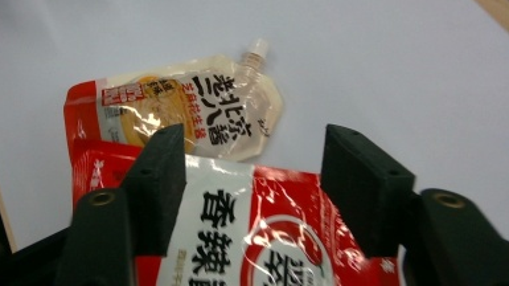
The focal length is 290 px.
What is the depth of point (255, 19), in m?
0.28
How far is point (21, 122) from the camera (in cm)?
21.2
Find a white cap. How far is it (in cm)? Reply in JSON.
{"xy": [259, 45], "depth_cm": 24.3}
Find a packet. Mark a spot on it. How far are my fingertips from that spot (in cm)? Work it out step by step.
Where the fingertips would meet: at (252, 143), depth ≈ 11.2 cm
Packet: at (212, 94), depth ≈ 22.8 cm
Forward = object depth - fingertip depth = 22.8 - 11.2 = 11.6 cm
Right of the fingertips ≈ -2.2 cm
Down from the fingertips ≈ -3.2 cm
Distance = √(forward² + right² + down²) = √(11.6² + (-2.2)² + (-3.2)²) = 12.2 cm
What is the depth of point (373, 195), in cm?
7.2
